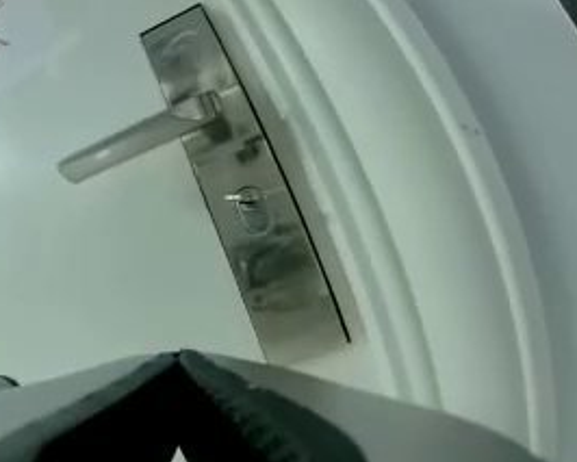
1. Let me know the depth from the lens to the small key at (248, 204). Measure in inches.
It's roughly 10.2 inches from the lens.
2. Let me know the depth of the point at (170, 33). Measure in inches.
It's roughly 10.3 inches from the lens.
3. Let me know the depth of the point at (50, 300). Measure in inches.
It's roughly 10.4 inches from the lens.
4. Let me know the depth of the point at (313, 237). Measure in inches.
It's roughly 10.3 inches from the lens.
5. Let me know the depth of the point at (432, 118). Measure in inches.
It's roughly 8.6 inches from the lens.
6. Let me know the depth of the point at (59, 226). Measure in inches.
It's roughly 10.4 inches from the lens.
